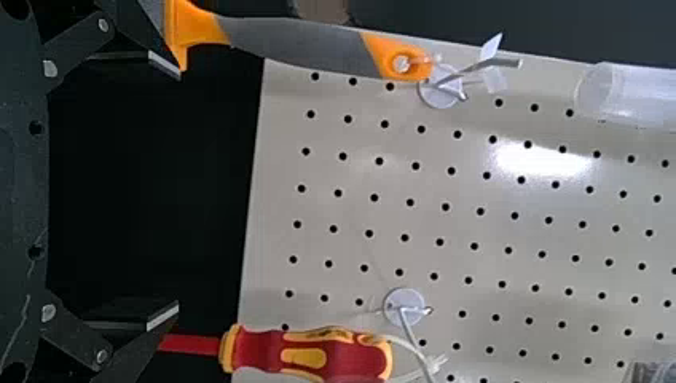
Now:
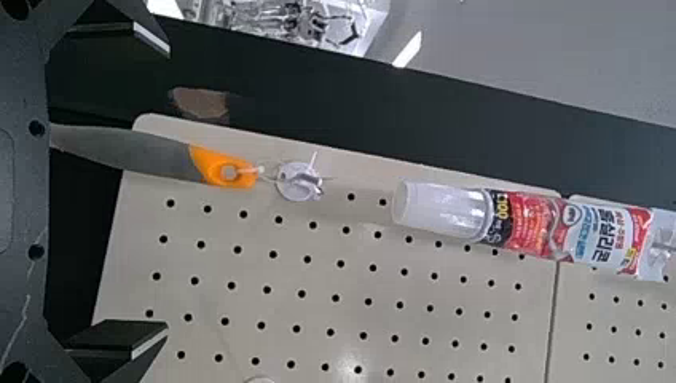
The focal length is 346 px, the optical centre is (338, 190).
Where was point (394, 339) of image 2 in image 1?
[541, 254]
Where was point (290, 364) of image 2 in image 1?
[434, 276]
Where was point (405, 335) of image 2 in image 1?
[554, 252]
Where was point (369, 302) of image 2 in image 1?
[515, 216]
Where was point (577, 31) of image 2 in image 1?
out of view
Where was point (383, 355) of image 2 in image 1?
[529, 270]
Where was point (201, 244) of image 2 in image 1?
[343, 156]
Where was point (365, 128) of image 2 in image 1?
[505, 28]
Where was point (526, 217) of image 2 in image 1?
out of view
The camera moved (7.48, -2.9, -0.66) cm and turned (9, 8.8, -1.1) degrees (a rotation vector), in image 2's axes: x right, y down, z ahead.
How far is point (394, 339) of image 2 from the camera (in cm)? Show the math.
Same point in image 1: (541, 254)
Lens distortion: small
Without the rotation = (541, 254) rotated by (-9, -8.8, 1.1) degrees = (480, 309)
Parallax in x = 480 − 394 = 86 px
Pixels from centre = 480 − 338 = 142 px
Depth = (focal length × move right − pixels from centre × move ahead) / parallax = (346 × 7.48 − 142 × (-0.66)) / 86 = (2588.08 − (-93.72)) / 86 = 2681.8 / 86 = 31.2 cm
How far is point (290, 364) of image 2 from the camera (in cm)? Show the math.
Same point in image 1: (434, 276)
Lens distortion: small
Without the rotation = (434, 276) rotated by (-9, -8.8, 1.1) degrees = (380, 334)
Parallax in x = 380 − 290 = 90 px
Pixels from centre = 380 − 338 = 42 px
Depth = (focal length × move right − pixels from centre × move ahead) / parallax = (346 × 7.48 − 42 × (-0.66)) / 90 = (2588.08 − (-27.72)) / 90 = 2615.8 / 90 = 29.1 cm
